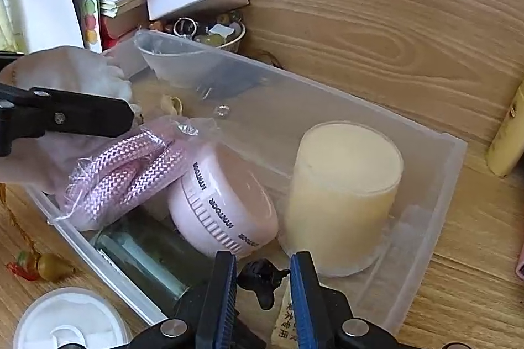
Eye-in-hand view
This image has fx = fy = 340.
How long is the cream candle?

From one end to the other, the cream candle is roughly 85 mm.

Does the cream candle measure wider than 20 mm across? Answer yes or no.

yes

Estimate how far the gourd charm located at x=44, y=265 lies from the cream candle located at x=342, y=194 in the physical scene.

The distance from the cream candle to the gourd charm is 175 mm.

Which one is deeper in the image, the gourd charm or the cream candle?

Of the cream candle and the gourd charm, the one with the larger depth is the gourd charm.

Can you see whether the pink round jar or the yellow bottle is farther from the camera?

For the pink round jar versus the yellow bottle, the deeper object is the yellow bottle.

